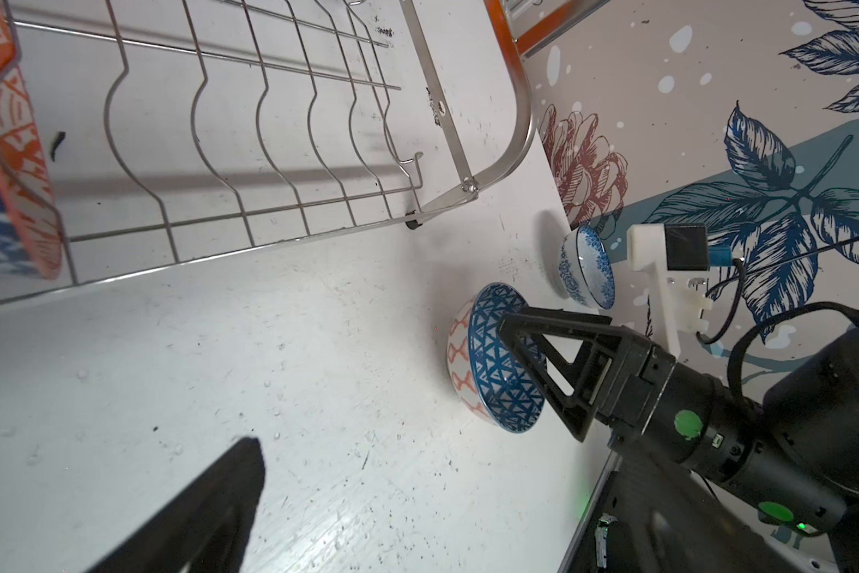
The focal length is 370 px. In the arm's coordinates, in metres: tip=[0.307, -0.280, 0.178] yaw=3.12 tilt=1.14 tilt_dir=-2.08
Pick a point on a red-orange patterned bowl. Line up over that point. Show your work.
Red-orange patterned bowl: pixel (4, 93)
Where the gripper would land: (215, 451)
Offset right in the picture ≈ -0.117 m
Offset up in the picture ≈ 0.113 m
Picture right, in the arm's axes = (cos(yaw), sin(yaw)) = (cos(3.12), sin(3.12)) = (-1.000, 0.022)
Picture up, in the arm's axes = (-sin(yaw), cos(yaw)) = (-0.022, -1.000)
Move = offset right × picture right + offset up × picture up = -0.117 × (-1.000, 0.022) + 0.113 × (-0.022, -1.000) = (0.115, -0.116) m
Target = tip + move = (0.307, -0.280) + (0.115, -0.116) = (0.422, -0.396) m
Length of the move = √(0.115² + (-0.116)²) = 0.163 m
Lined up before moving (within 0.02 m)? 0.163 ≥ 0.02, so no
